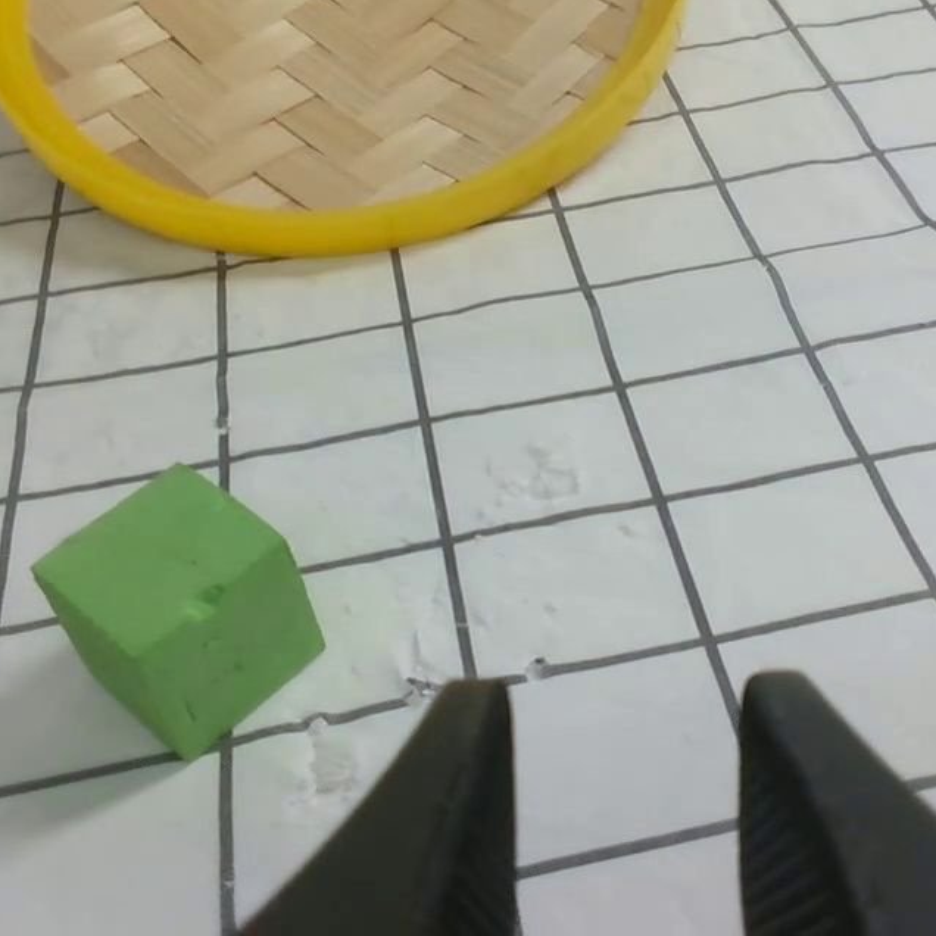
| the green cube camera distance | 229 mm. |
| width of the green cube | 44 mm. |
